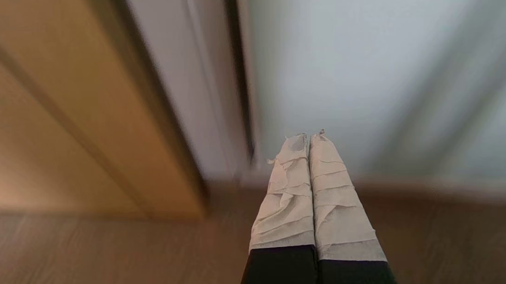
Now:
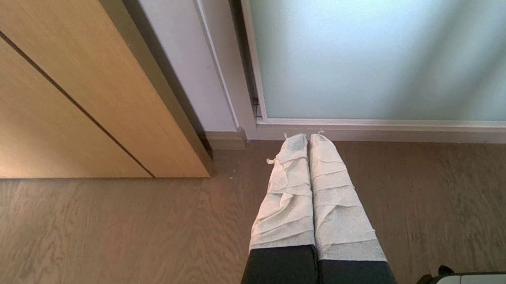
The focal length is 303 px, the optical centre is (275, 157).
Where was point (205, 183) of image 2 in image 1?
[200, 224]
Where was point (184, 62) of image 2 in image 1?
[192, 121]
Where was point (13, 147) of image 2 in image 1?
[27, 186]
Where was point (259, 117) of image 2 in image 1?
[254, 165]
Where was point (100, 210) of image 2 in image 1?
[99, 246]
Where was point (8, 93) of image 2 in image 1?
[39, 146]
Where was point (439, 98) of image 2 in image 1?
[413, 157]
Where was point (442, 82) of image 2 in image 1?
[415, 145]
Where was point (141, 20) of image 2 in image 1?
[160, 90]
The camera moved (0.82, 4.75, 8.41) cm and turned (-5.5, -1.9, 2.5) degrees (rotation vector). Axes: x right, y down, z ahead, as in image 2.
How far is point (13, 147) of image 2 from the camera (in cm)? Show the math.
In image 1: (27, 186)
Lens distortion: small
With the camera's turn undone = (27, 186) rotated by (5.5, 1.9, -2.5) degrees = (46, 167)
Shift in x = 46 - 13 = 33 px
Pixels from centre = 46 - 275 = -229 px
Depth = (focal length · move right - pixels from centre · move ahead) / shift = (303 · 0.82 - (-229) · 8.41) / 33 = (248.46 - (-1925.89)) / 33 = 2174.35 / 33 = 65.9 cm
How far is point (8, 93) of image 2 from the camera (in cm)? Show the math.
In image 1: (39, 146)
Lens distortion: small
With the camera's turn undone = (39, 146) rotated by (5.5, 1.9, -2.5) degrees = (52, 127)
Shift in x = 52 - 8 = 44 px
Pixels from centre = 52 - 275 = -223 px
Depth = (focal length · move right - pixels from centre · move ahead) / shift = (303 · 0.82 - (-223) · 8.41) / 44 = (248.46 - (-1875.43)) / 44 = 2123.89 / 44 = 48.3 cm
